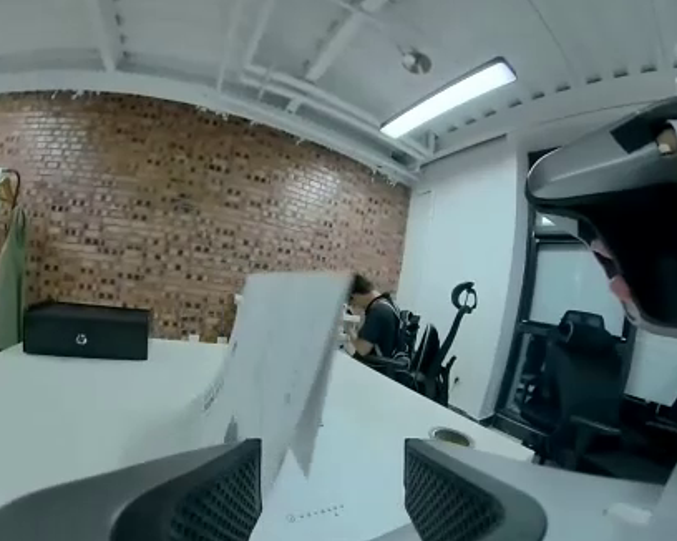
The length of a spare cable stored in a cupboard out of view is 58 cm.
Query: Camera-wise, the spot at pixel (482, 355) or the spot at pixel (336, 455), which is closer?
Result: The spot at pixel (336, 455)
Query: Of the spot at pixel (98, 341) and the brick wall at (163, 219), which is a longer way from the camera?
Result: The brick wall at (163, 219)
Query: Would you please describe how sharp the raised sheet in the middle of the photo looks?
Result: The raised sheet looks blurry, while much of the background is somewhat clearer.
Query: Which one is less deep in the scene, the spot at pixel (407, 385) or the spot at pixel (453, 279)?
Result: The spot at pixel (407, 385)
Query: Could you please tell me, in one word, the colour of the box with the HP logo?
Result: Black
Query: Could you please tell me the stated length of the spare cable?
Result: The spare cable is stated to be 58 cm long.
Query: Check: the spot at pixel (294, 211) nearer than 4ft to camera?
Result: No
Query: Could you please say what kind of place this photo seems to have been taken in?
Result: It appears to be an indoor office or workspace with desks and office chairs.
